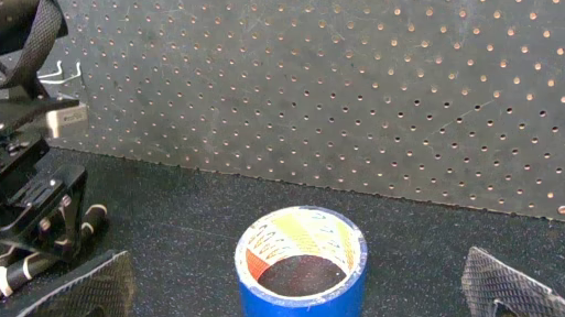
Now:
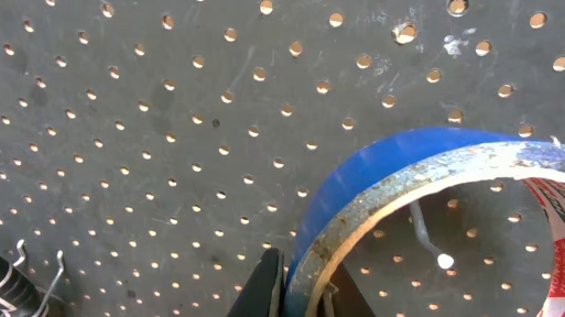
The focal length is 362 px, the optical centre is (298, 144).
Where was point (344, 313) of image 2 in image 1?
on the gripper
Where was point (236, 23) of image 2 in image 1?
out of view
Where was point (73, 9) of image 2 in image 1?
out of view
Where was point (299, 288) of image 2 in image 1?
moved
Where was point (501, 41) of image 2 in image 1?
out of view
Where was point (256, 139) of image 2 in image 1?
out of view
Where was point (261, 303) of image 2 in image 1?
on the gripper
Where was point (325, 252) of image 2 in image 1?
moved
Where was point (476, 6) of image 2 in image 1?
out of view
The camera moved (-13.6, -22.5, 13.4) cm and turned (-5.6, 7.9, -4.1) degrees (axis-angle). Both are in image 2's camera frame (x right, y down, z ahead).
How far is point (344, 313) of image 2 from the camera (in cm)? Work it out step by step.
In image 1: it moves with the camera, so can't triangulate
Depth by eye ≈ 6.7 cm
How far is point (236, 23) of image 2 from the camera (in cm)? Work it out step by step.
In image 1: out of view, so can't triangulate
Depth by eye ≈ 14.0 cm
